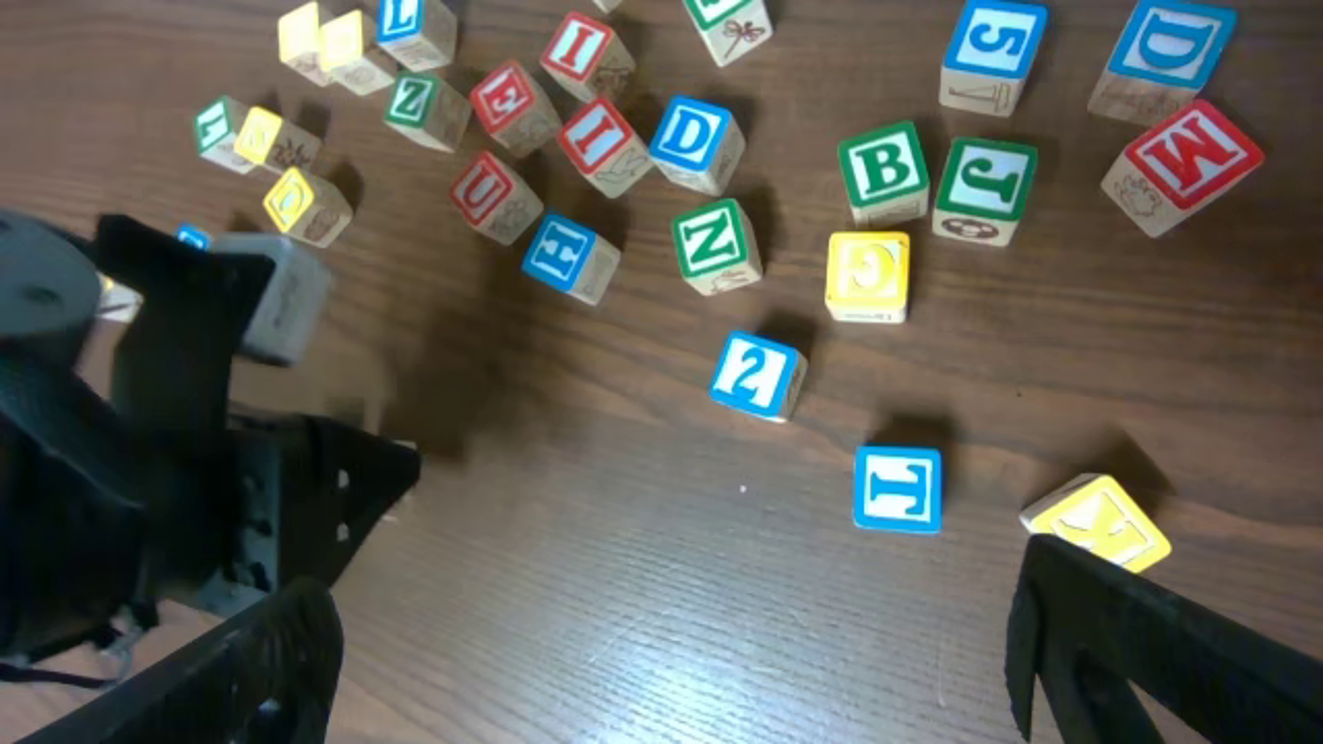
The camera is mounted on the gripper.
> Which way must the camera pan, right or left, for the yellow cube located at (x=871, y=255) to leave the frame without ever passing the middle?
Left
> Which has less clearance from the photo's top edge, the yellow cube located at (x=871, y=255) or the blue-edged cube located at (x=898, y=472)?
The yellow cube
